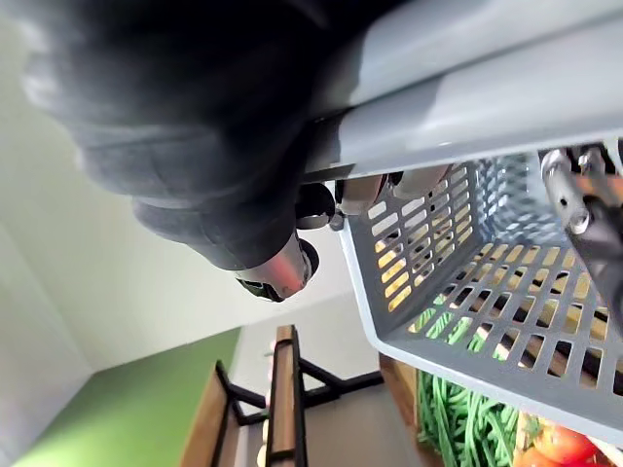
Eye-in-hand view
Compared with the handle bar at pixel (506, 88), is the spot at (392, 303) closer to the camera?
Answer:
No.
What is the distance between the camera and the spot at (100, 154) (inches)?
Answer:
It's about 2.4 in away.
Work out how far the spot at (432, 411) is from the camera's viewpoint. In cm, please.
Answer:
Close to 60.9 cm.
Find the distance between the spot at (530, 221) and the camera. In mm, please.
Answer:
About 320 mm from the camera.
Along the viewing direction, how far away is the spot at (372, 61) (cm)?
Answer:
About 6.1 cm.
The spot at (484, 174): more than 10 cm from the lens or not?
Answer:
Yes.
